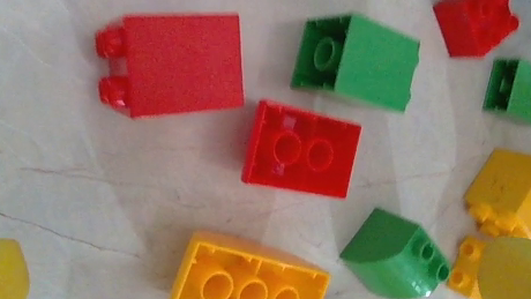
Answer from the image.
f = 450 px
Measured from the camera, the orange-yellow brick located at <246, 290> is 17.6 cm away.
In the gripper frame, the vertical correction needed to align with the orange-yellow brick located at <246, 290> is 7.4 cm down.
